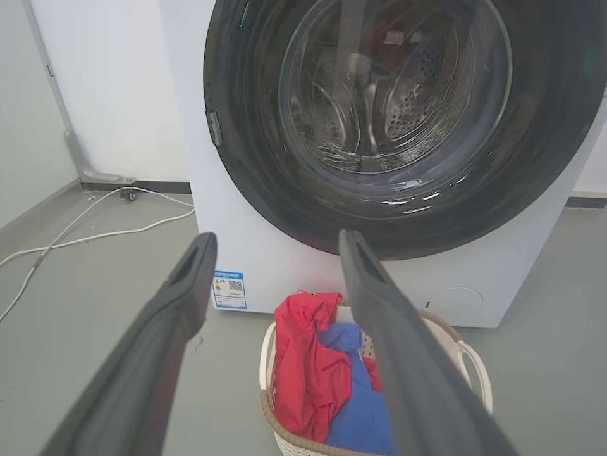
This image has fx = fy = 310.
Depth ordering question: pixel (153, 206) in front of pixel (222, 337) relative to the camera?
Answer:
Nope
What's the z-distance of pixel (558, 416) from the camera? Roughly is fine.
Answer:
540 mm
What's the distance from my viewpoint to pixel (332, 387)? Roughly is fine.
Answer:
484 mm
